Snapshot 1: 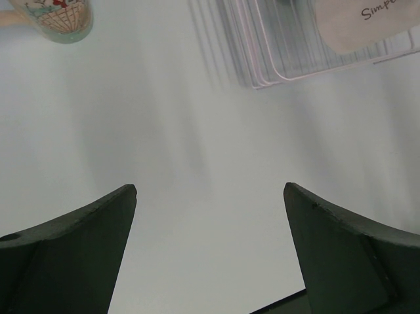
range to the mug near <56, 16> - 26.7 cm
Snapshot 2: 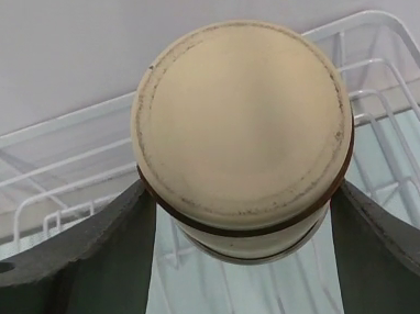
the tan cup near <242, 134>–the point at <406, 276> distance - 5.6 cm
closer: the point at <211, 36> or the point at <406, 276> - the point at <406, 276>
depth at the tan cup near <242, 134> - 11.7 cm
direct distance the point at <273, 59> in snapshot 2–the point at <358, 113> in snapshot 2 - 23.3 cm
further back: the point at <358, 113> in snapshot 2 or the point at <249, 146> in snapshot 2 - the point at <358, 113> in snapshot 2
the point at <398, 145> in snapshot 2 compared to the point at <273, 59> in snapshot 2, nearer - the point at <273, 59> in snapshot 2
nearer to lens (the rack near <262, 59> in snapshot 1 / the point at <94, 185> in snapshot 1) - the point at <94, 185> in snapshot 1
